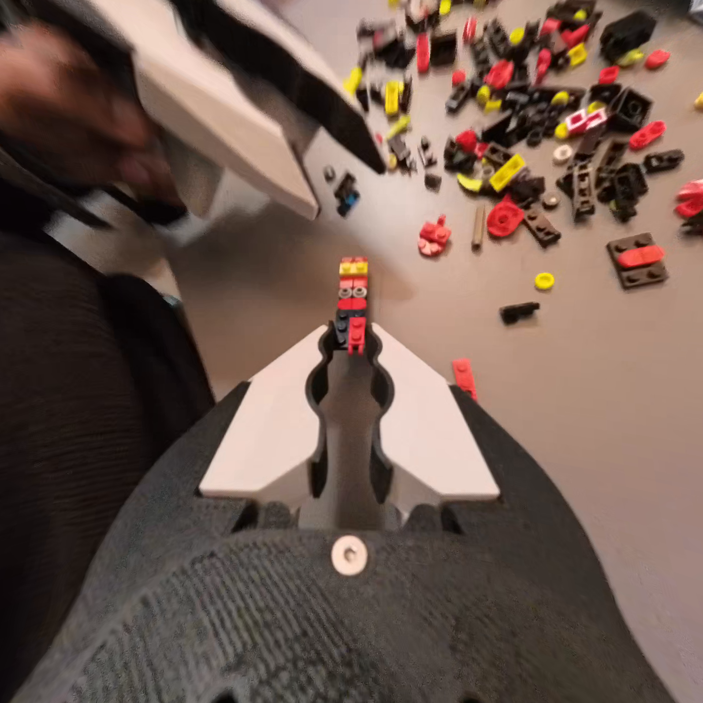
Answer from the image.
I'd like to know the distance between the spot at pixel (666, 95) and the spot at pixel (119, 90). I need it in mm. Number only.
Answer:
259
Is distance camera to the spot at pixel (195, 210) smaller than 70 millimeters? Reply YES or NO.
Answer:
NO
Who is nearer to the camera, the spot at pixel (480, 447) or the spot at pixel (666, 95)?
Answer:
spot at pixel (480, 447)
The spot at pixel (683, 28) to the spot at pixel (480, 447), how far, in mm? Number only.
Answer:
255
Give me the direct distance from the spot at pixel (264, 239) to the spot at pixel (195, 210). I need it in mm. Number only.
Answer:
81
